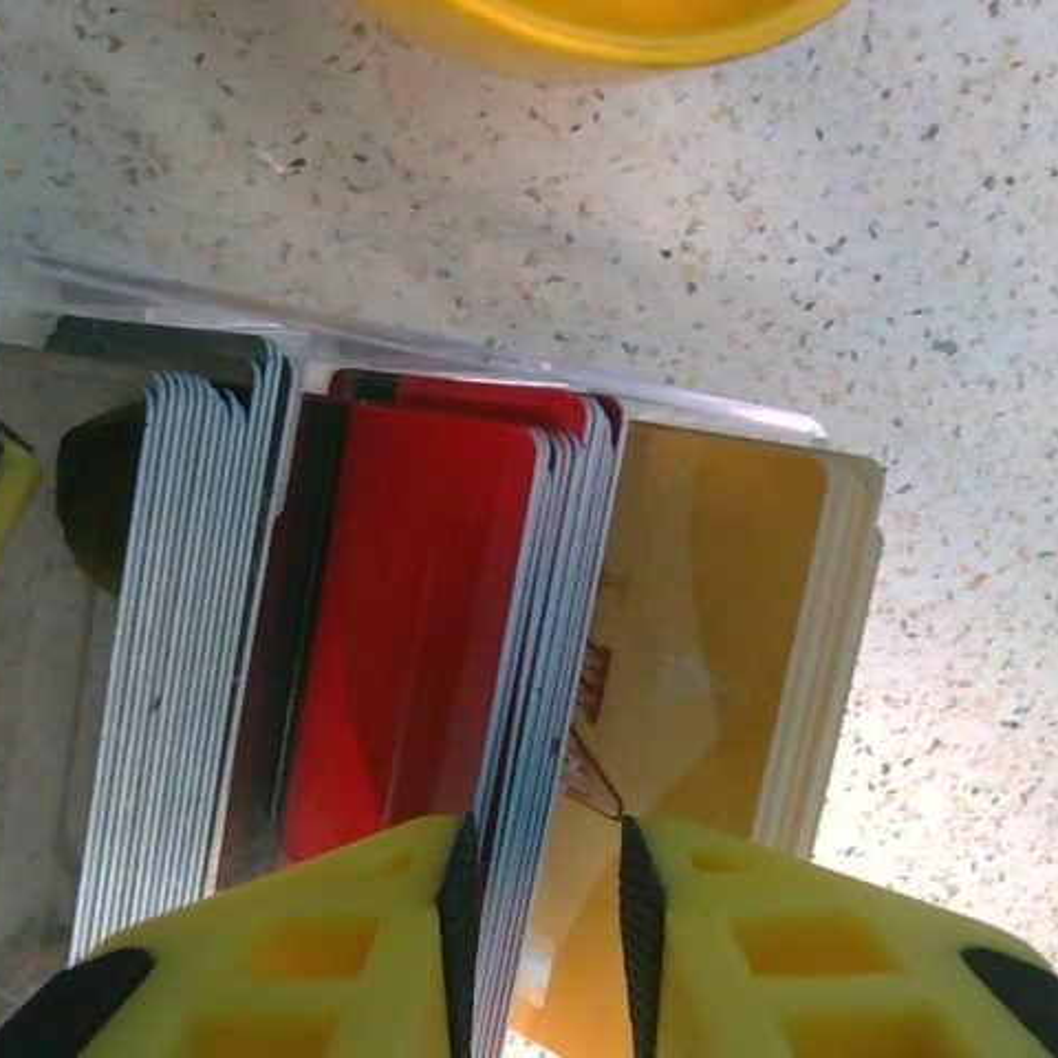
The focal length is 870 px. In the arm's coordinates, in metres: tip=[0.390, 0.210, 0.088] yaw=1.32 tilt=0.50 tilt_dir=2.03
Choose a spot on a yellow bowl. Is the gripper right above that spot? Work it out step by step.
Yellow bowl: at (530, 38)
Going straight down, the gripper lands at: (535, 841)
Offset right in the image ≈ 0.005 m
Offset up in the image ≈ 0.089 m
Image right, in the arm's axes = (cos(yaw), sin(yaw)) = (cos(1.32), sin(1.32)) = (0.248, 0.969)
Image up, in the arm's axes = (-sin(yaw), cos(yaw)) = (-0.969, 0.248)
Move = offset right × image right + offset up × image up = 0.005 × (0.248, 0.969) + 0.089 × (-0.969, 0.248) = (-0.085, 0.027) m
New position = tip + move = (0.390, 0.210) + (-0.085, 0.027) = (0.305, 0.237) m
Distance to move = √((-0.085)² + 0.027²) = 0.089 m
Lined up (within 0.02 m)? 0.089 ≥ 0.02, so no
